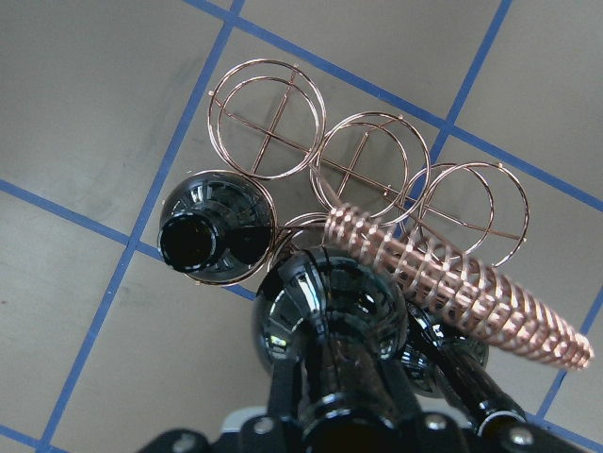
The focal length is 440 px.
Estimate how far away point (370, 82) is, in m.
0.430
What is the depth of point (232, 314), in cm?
44.9
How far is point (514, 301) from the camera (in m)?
0.123
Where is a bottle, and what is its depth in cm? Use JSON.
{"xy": [224, 200], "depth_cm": 26.6}
